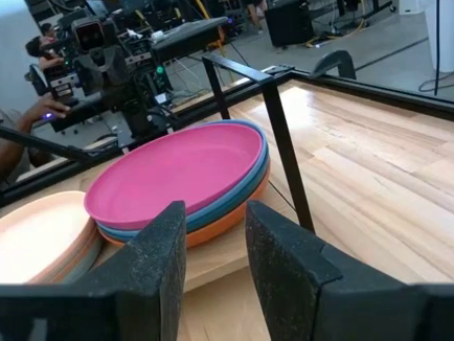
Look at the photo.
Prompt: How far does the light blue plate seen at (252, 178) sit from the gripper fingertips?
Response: 19.4cm

